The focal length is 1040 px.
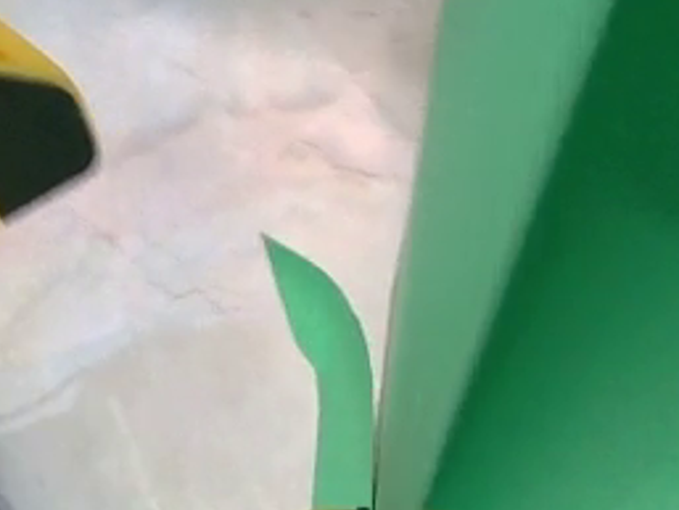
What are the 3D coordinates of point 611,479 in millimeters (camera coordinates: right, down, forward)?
(35, 29, 136)

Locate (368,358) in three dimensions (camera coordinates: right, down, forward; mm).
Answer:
(5, 18, 186)

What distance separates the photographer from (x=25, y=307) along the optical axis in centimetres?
33.4

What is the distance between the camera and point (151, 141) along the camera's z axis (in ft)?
0.77

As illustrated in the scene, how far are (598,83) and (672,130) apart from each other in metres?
0.01

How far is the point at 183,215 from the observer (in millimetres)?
231

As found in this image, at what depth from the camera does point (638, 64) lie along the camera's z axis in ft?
0.38

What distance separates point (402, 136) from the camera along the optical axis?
0.16 metres

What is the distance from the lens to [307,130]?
7.26 inches

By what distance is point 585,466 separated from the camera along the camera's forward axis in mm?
139

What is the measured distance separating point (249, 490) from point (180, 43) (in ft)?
0.33

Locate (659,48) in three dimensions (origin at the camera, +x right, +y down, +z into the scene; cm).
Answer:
(3.6, -2.3, 11.4)

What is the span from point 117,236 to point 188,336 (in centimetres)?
3.7

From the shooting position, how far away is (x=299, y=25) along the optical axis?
178 mm

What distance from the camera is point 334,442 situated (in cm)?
20.3
